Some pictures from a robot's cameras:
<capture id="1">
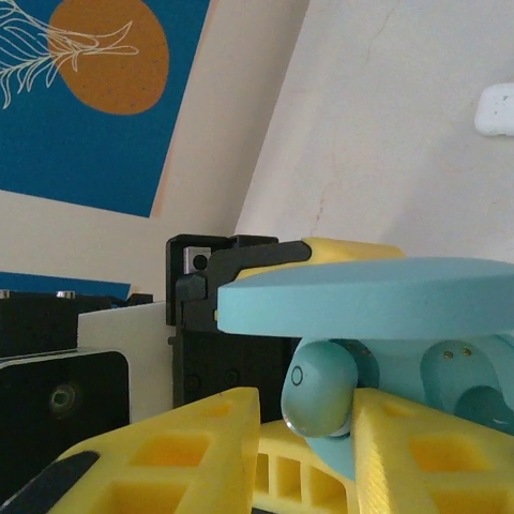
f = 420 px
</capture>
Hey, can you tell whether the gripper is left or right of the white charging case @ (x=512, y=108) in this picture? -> left
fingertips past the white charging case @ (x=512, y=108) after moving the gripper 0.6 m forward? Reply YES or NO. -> YES
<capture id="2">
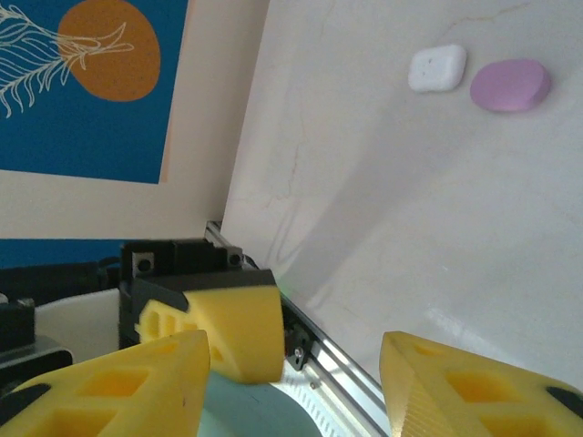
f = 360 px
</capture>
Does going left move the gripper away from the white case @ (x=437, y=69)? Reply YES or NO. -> YES
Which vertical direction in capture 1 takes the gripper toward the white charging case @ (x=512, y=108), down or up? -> up
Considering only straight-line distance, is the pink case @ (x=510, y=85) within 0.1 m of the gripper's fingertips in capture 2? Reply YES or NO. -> NO
